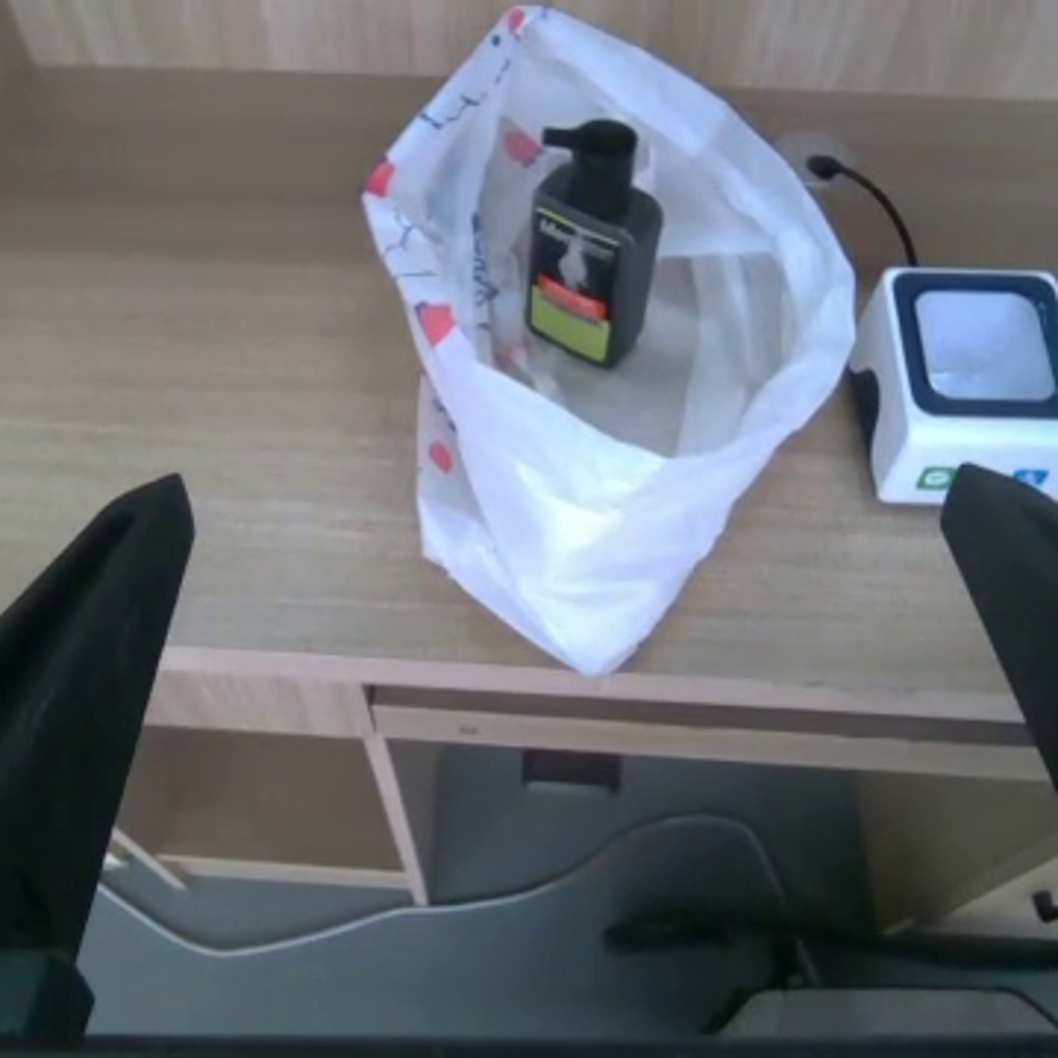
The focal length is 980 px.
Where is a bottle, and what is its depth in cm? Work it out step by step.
Location: (595, 216)
Edges: (533, 234), (653, 249)
Apparent size = sqrt((653 - 533)^2 + (249 - 234)^2) = 121 px
Physical size ≈ 6.3 cm
Distance from the camera = focal length * physical size / apparent size = 980 * 6.3 / 121 = 51.0 cm
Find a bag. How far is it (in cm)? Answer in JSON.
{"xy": [595, 465], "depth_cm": 37.4}
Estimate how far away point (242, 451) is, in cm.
52.2
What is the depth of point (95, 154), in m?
0.664
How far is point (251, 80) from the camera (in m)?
0.708
